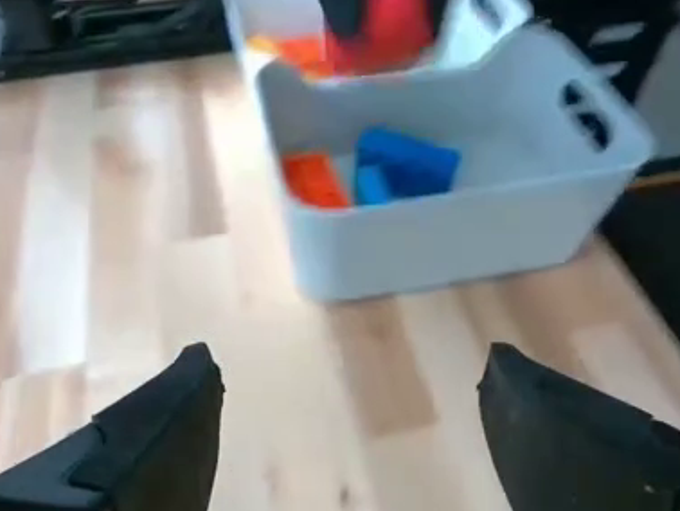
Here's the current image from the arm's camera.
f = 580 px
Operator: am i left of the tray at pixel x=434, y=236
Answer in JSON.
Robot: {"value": true}
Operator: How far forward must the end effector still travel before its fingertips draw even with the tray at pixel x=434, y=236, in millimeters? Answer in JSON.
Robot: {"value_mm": 196}
